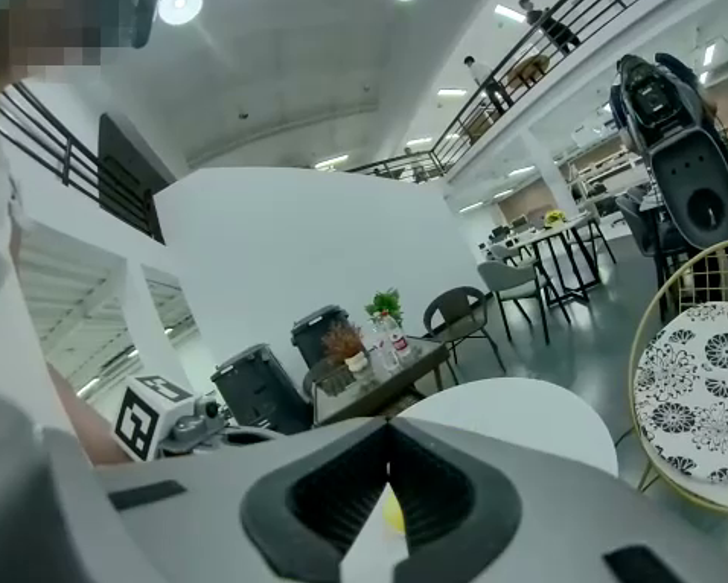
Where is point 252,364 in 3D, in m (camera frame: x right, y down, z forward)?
(-1.031, 0.648, 1.974)

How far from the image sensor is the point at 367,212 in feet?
10.183

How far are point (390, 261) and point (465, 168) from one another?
11.737ft

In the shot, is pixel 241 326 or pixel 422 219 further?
pixel 422 219

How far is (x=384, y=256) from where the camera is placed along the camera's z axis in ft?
9.961

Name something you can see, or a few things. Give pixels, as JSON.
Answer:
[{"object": "glass side table", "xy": [376, 382]}]

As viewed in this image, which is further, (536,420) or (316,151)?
(316,151)

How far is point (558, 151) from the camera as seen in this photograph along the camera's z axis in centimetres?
320.0

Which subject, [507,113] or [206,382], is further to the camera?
[206,382]

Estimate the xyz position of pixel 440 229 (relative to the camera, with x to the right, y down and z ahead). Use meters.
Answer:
(1.131, -0.949, 3.291)

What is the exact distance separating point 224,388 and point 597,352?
9.712ft

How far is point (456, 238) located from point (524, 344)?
6.891ft

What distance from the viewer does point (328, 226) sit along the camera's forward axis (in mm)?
2970

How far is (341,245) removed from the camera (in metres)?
2.957

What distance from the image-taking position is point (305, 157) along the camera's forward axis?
5984 millimetres

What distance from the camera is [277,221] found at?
9.417ft

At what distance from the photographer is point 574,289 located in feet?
5.932

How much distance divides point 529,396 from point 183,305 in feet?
16.131
